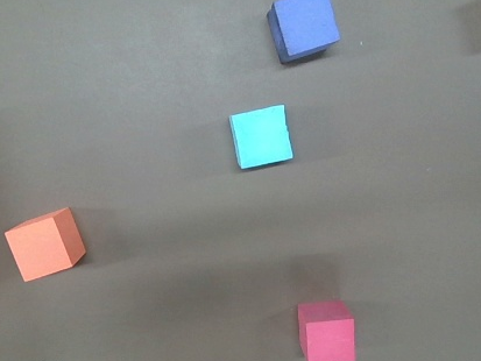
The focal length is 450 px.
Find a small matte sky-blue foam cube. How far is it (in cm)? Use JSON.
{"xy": [259, 129], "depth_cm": 49.9}
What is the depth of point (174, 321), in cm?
60.4
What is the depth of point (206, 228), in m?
0.581
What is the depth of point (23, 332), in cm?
60.2
